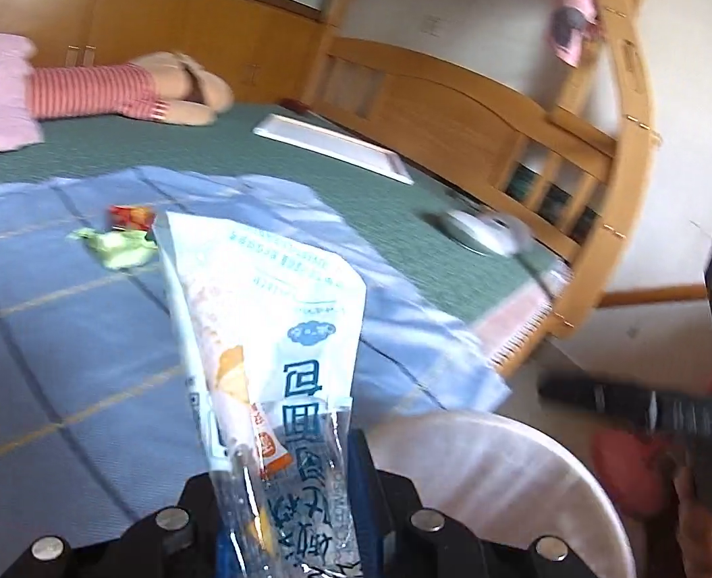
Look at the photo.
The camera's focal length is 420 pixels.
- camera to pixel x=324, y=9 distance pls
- Approx. 165.9 centimeters
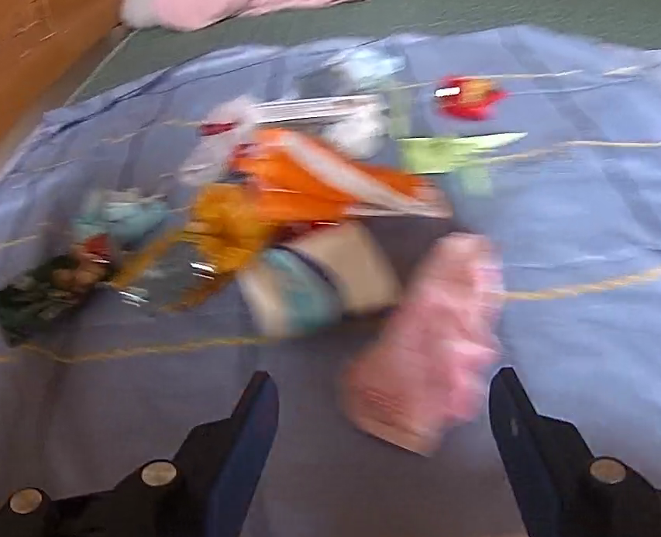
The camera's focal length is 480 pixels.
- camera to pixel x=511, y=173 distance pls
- Approx. 38.9 centimeters
